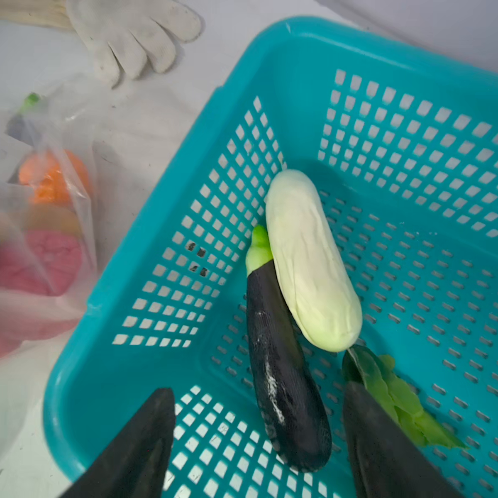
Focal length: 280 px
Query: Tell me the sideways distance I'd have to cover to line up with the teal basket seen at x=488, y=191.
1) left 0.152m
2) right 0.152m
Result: 2
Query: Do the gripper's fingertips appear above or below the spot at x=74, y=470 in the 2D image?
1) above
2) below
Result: 1
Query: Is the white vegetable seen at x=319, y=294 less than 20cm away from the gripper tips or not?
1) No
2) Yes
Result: 2
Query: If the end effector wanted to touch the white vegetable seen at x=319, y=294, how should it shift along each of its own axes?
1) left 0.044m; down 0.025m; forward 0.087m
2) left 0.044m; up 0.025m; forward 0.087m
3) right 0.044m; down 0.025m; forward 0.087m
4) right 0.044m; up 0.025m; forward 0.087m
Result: 3
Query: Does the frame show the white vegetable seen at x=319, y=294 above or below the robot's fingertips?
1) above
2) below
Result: 1
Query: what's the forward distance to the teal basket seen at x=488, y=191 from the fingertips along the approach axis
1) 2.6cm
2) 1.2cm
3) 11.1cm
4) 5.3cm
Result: 3
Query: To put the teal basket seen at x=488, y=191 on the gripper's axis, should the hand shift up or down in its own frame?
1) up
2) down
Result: 1
